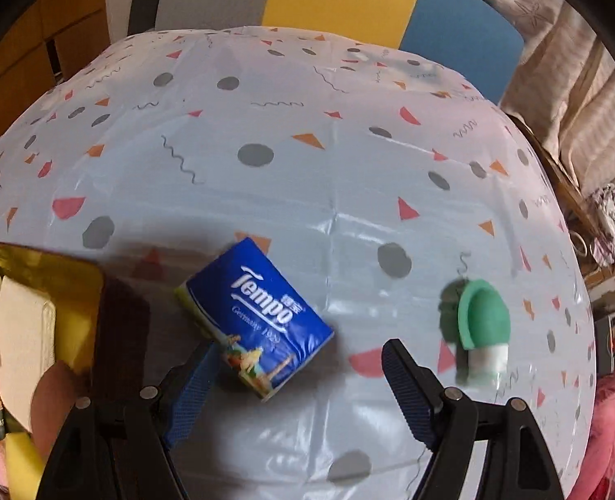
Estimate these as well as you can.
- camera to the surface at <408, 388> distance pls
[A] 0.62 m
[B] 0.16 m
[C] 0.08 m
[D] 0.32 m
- [C]
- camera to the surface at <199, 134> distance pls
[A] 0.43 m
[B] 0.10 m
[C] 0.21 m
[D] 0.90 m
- [C]
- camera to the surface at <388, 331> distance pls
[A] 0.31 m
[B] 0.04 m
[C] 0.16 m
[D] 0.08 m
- [C]
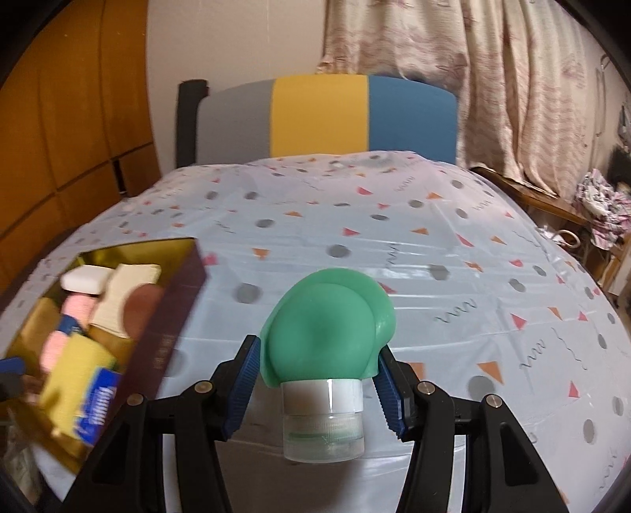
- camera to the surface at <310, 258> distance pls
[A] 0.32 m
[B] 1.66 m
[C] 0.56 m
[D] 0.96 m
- [A]
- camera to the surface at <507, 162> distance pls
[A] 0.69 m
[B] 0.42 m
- [A]
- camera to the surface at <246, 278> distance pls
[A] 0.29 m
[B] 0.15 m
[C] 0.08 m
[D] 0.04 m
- [A]
